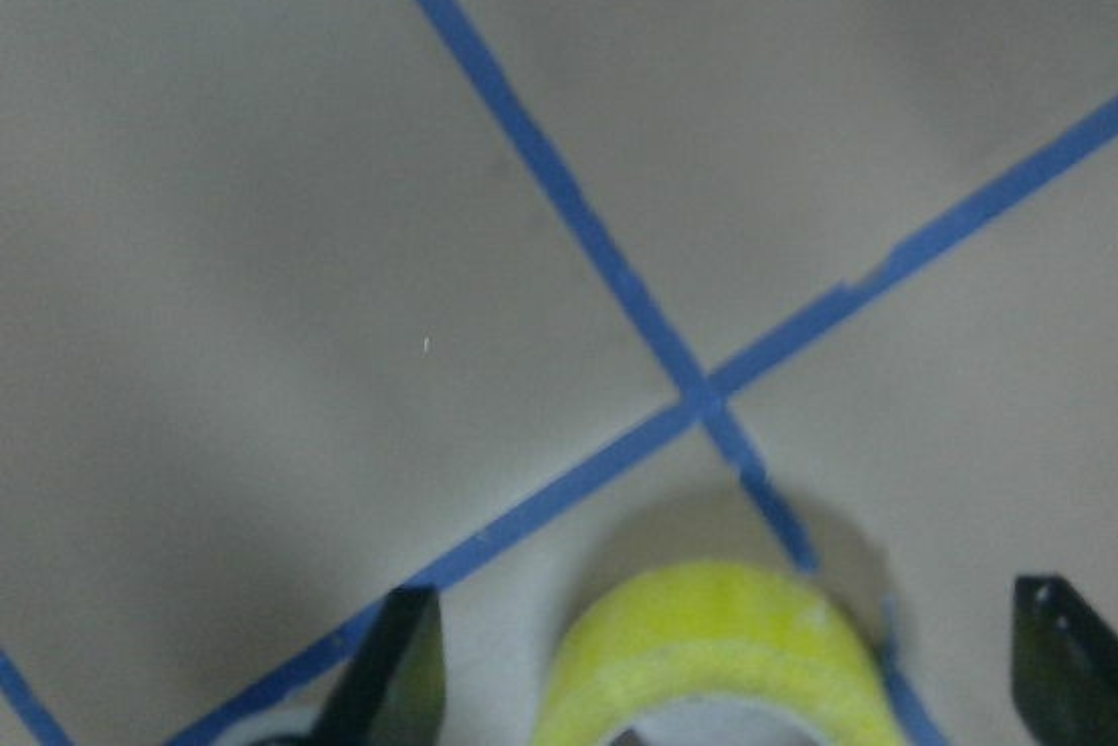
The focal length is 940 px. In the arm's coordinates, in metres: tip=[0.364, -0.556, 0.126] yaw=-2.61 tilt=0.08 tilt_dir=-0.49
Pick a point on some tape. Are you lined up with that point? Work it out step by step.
Tape: pixel (718, 647)
Spot straight below the gripper: (710, 435)
Offset right in the picture ≈ 0.001 m
Offset up in the picture ≈ -0.048 m
Picture right, in the arm's axes = (cos(yaw), sin(yaw)) = (cos(-2.61), sin(-2.61)) = (-0.862, -0.507)
Picture up, in the arm's axes = (-sin(yaw), cos(yaw)) = (0.507, -0.862)
Move = offset right × picture right + offset up × picture up = 0.001 × (-0.862, -0.507) + (-0.048) × (0.507, -0.862) = (-0.025, 0.041) m
New position = tip + move = (0.364, -0.556) + (-0.025, 0.041) = (0.339, -0.515) m
Length of the move = √((-0.025)² + 0.041²) = 0.048 m
Lined up (within 0.02 m)? 0.048 ≥ 0.02, so no
